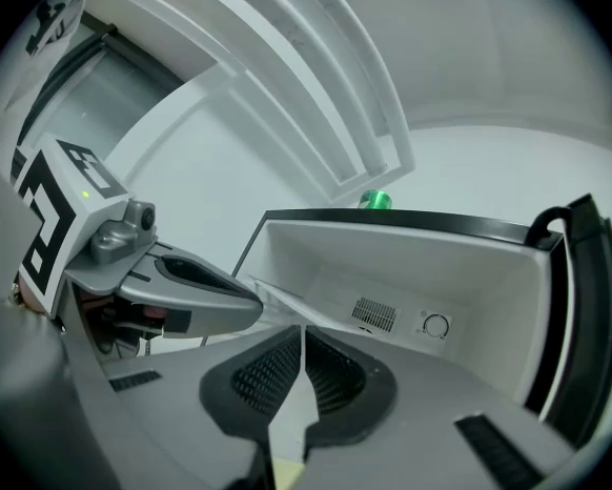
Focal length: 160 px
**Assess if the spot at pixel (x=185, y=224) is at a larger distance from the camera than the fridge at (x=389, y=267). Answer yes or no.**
yes

